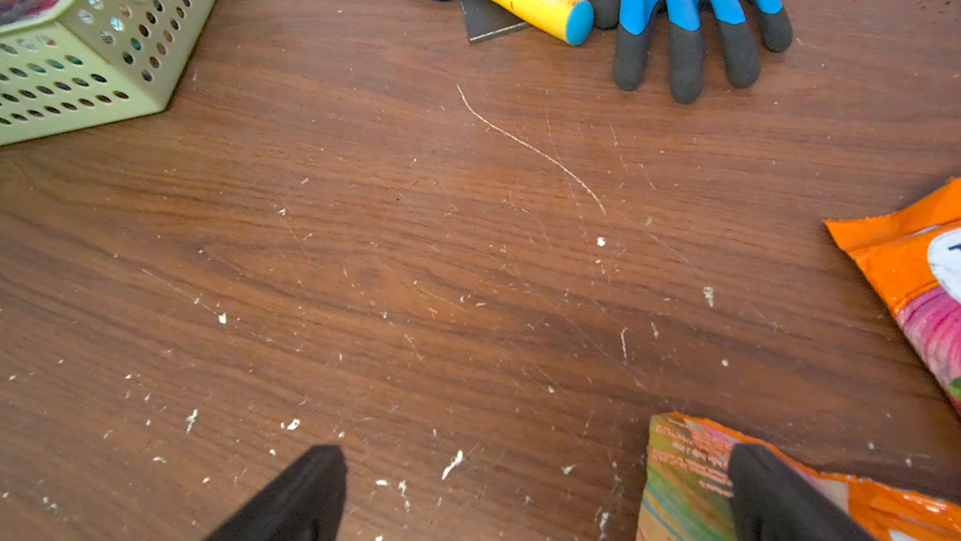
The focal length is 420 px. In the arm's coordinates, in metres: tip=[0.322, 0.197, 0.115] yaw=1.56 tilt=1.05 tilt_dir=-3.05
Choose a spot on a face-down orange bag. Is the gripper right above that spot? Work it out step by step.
Face-down orange bag: at (692, 515)
Spot straight below the gripper: (561, 494)
Error right in the image ≈ 0.048 m
Error up in the image ≈ -0.006 m
Image right, in the arm's axes = (cos(yaw), sin(yaw)) = (cos(1.56), sin(1.56)) = (0.011, 1.000)
Image up, in the arm's axes = (-sin(yaw), cos(yaw)) = (-1.000, 0.011)
Move = error right · image right + error up · image up = 0.048 · (0.011, 1.000) + (-0.006) · (-1.000, 0.011) = (0.007, 0.048) m
New position = tip + move = (0.322, 0.197) + (0.007, 0.048) = (0.329, 0.245) m
Length of the move = √(0.007² + 0.048²) = 0.049 m
Lined up (within 0.02 m)? 0.049 ≥ 0.02, so no
